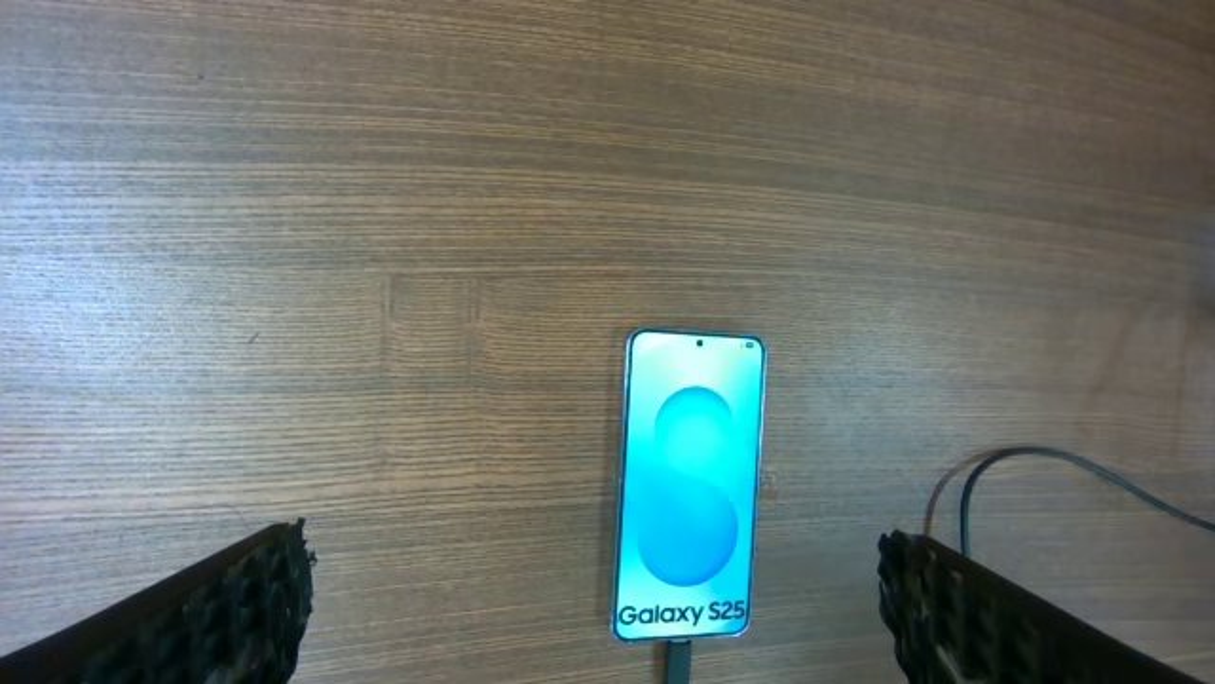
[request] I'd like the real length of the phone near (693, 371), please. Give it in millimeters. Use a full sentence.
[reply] Judging from the image, the phone near (693, 371) is about 144 mm long.
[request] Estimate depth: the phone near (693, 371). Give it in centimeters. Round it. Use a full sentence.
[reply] Seen from the camera, the phone near (693, 371) lies at a depth of 29 cm.
